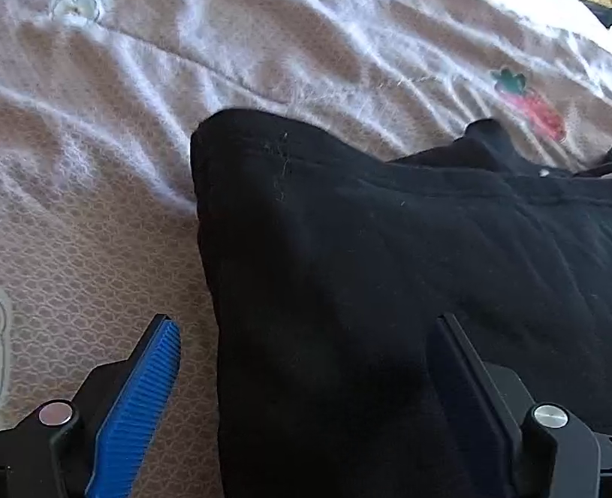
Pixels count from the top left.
need distance the spot at column 507, row 300 to the spot at column 152, row 417
(Unit: cm)
Answer:
12.5 cm
How far does the camera sit from the spot at column 344, row 53 in cm?
Answer:
24.3 cm
Compared with the spot at column 287, row 432, is the spot at column 27, row 189 farther from the camera? (Y/N)
Answer:
Y
Give me the range from the camera to the spot at column 507, row 300. (Unit: cm)
Answer:
15.7 cm
Please verify whether the lens is less than 22 cm from the spot at column 152, row 417. (Y/N)
Answer:
Y
Distance of the spot at column 368, row 333 from camera < 9 cm? (Y/N)
Answer:
N
